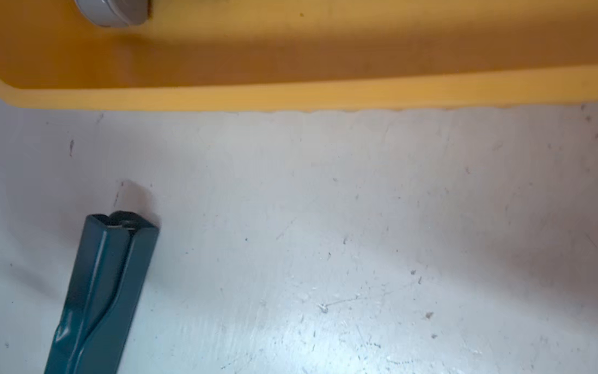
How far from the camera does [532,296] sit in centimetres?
14.5

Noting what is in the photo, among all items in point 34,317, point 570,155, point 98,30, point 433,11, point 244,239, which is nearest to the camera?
point 570,155

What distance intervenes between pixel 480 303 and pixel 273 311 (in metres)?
0.114

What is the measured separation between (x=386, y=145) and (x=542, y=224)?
0.080m

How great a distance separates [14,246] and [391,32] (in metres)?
0.326

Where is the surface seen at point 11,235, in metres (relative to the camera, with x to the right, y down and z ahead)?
(-0.224, 0.039, 0.331)

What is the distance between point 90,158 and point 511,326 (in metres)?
0.288

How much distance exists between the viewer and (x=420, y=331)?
16.9 cm

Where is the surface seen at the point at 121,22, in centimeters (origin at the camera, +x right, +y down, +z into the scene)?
(-10.1, -8.8, 24.6)

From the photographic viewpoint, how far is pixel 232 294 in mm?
225

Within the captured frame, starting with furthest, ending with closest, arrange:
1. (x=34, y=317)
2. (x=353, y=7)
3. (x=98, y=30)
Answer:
(x=34, y=317) → (x=98, y=30) → (x=353, y=7)

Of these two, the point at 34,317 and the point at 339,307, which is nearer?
the point at 339,307

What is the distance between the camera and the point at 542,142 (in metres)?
0.148

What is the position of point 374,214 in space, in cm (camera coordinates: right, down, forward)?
(4.0, 1.3, 18.4)

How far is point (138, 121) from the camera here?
0.268 m

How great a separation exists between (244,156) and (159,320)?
11.9 cm

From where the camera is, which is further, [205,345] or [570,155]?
[205,345]

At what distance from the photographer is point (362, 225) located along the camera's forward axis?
0.187m

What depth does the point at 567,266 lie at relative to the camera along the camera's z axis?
0.457ft

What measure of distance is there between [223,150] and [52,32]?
0.116m

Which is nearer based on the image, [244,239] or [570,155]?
[570,155]

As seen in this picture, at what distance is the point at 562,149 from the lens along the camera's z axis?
14.4 cm

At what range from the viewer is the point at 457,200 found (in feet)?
0.538
